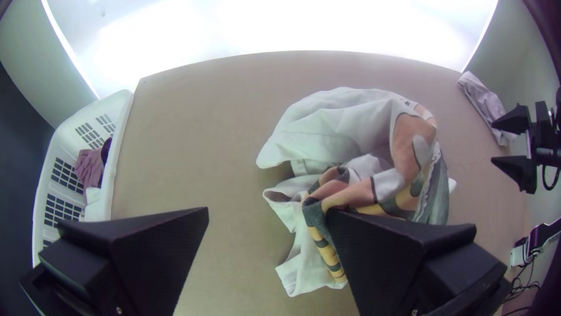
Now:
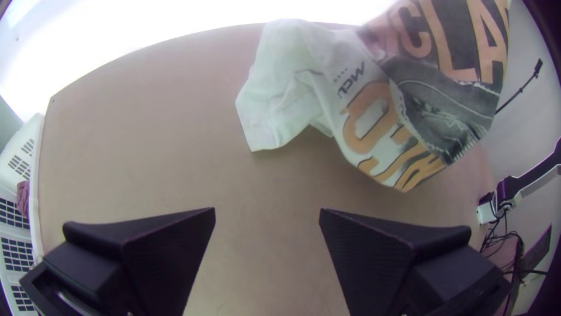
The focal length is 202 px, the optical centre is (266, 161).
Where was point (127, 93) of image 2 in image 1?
[235, 93]
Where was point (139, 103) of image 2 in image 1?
[248, 105]
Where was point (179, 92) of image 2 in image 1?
[287, 102]
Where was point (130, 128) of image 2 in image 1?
[239, 125]
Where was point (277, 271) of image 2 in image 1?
hidden
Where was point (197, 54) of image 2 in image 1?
[301, 71]
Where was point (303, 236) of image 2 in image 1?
hidden
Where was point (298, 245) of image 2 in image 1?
hidden
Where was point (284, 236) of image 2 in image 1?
hidden
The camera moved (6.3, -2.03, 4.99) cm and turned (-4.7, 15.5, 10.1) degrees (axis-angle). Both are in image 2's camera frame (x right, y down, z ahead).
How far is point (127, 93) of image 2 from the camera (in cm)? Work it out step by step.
Same point in image 1: (235, 93)
Lens distortion: too large to triangulate
Depth ≈ 27.6 cm
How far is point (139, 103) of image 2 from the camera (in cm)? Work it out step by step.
Same point in image 1: (248, 105)
Lens distortion: too large to triangulate
Depth ≈ 27.1 cm
